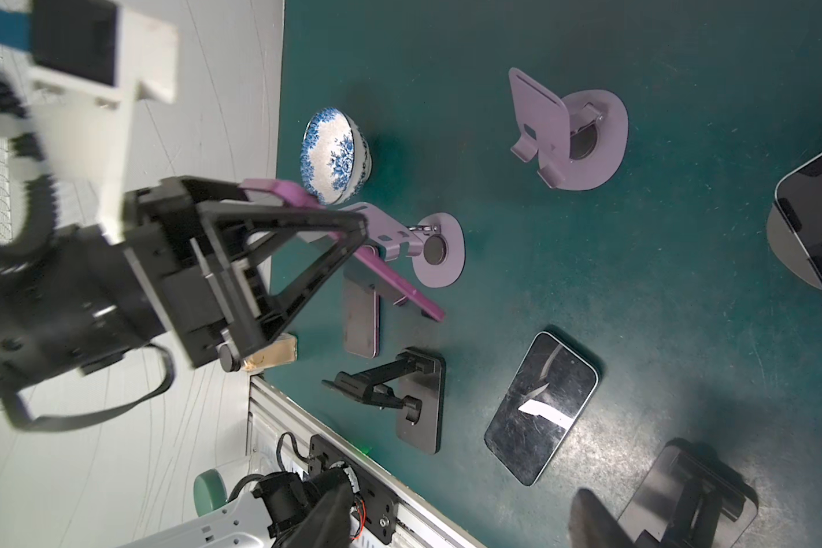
[request] Can you measure the phone near <552, 385> to the blue-and-white bowl near <333, 147>?
[reply] about 390 mm
[request] Find the true width of the phone near <552, 385>.
[reply] about 70 mm
[request] hey which is further back, the blue-and-white bowl near <333, 147> or the phone near <552, 385>
[reply] the blue-and-white bowl
[request] How long would the phone near <552, 385> be if I held it up to a ruler?
[reply] about 145 mm
